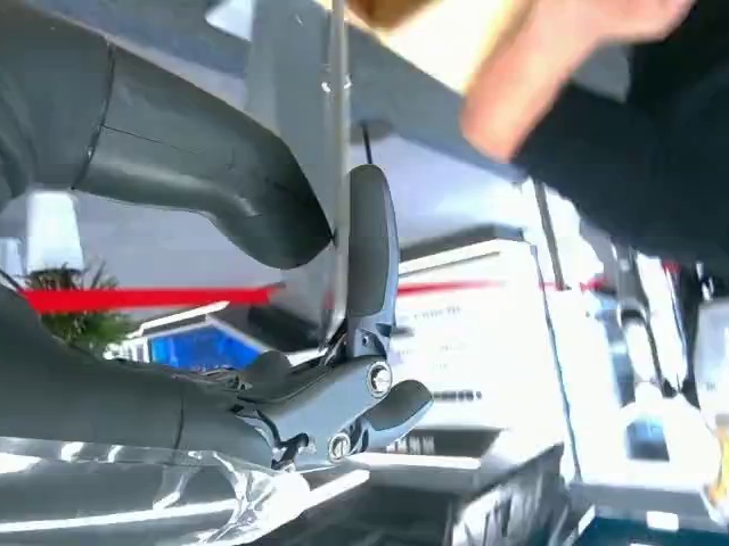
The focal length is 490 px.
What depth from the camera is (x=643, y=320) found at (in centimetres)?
172.4

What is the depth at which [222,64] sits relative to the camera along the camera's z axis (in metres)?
1.693

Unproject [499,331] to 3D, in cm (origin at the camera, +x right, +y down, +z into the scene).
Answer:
(138.7, 61.1, 524.0)

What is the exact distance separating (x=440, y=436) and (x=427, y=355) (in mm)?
905

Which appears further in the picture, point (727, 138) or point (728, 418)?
point (728, 418)

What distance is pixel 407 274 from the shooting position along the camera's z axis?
576.8 centimetres

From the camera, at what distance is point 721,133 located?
2.010 ft

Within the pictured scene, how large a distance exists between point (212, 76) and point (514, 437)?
4.642 meters

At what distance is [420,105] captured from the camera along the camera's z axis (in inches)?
90.69

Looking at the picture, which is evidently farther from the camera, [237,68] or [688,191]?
[237,68]

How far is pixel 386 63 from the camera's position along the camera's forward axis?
1.886m

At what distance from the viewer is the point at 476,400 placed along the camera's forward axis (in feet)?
17.552

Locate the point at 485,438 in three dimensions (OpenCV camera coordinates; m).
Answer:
(1.270, 1.757, 5.307)

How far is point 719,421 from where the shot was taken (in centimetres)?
153.7

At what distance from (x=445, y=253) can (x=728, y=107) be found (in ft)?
16.299

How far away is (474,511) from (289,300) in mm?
1873

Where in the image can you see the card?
(338,171)
